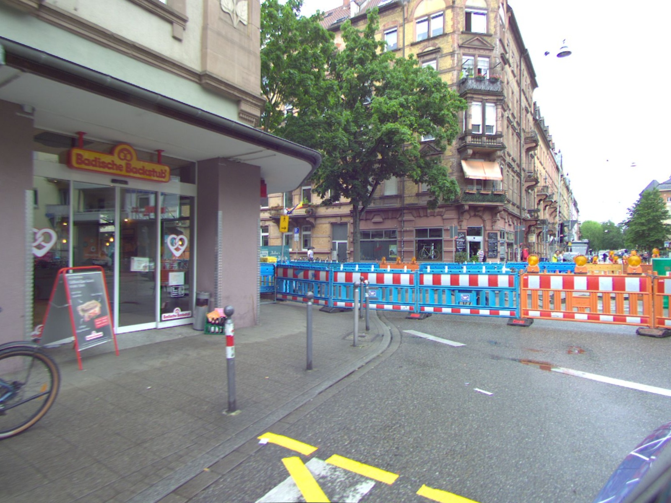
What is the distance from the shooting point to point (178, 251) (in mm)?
7044

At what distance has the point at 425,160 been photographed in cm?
2409

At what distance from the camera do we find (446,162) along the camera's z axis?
91.5ft

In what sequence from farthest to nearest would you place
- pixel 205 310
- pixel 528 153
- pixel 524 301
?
pixel 528 153 > pixel 524 301 > pixel 205 310

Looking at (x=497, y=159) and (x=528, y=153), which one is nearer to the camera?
(x=497, y=159)

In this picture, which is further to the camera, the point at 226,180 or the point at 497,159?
the point at 497,159

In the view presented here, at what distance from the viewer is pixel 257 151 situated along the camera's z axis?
22.8 feet

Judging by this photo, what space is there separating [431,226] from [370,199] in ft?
18.2

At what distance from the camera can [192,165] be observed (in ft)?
24.3

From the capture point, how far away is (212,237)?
719 cm

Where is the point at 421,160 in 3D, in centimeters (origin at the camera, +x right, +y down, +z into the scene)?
(452, -462, 2228)

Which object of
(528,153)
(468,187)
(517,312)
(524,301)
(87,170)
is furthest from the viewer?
(528,153)

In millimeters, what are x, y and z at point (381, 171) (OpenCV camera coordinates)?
(2720, -4641, 25126)

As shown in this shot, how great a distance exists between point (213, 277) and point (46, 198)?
1206 cm

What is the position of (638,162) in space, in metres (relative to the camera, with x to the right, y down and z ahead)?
(23.71, -6.72, 34.27)

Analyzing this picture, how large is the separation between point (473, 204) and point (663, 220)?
70368 millimetres

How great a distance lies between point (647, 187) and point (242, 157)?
295 feet

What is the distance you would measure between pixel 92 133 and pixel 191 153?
1.60 metres

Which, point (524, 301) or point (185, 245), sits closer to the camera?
point (185, 245)

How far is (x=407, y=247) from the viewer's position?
29270 mm

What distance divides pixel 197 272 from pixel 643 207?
294ft

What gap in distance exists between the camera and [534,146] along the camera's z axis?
4022cm

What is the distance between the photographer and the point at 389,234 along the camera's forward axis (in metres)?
35.1
